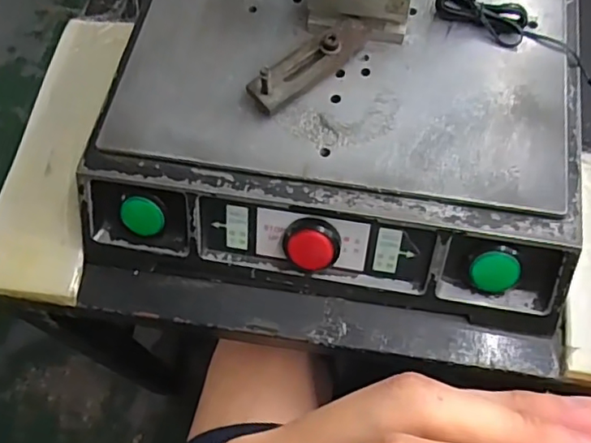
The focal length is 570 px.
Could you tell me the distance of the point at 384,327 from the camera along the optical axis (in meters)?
0.460

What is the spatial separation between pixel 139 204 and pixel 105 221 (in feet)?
0.129

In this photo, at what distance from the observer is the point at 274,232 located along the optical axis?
0.450 m

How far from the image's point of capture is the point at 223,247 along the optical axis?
463 mm

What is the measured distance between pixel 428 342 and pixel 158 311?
220 millimetres

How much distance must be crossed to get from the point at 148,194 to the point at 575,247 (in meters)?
0.320

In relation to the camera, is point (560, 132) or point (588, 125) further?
point (588, 125)

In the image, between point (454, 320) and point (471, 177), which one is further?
point (454, 320)

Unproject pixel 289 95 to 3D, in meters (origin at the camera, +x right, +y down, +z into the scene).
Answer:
(-0.005, -0.095, 0.430)

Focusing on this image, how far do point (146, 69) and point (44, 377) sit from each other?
0.850 meters

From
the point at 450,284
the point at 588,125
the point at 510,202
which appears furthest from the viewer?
the point at 588,125

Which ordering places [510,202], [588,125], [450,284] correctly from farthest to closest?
[588,125] > [450,284] > [510,202]

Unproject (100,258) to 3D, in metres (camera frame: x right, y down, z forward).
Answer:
(-0.167, 0.032, 0.486)

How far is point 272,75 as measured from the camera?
1.415 feet

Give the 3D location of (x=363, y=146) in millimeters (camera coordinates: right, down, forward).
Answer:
(51, -57, 429)

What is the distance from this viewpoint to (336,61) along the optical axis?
0.443 meters

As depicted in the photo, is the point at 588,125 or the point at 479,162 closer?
the point at 479,162

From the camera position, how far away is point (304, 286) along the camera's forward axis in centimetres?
46.8

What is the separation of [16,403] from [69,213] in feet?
2.522

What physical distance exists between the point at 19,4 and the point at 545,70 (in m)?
1.417

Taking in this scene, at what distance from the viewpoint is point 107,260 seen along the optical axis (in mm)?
487

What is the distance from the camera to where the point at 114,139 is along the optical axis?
1.437 feet

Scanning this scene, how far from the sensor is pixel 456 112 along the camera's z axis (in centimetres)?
43.6
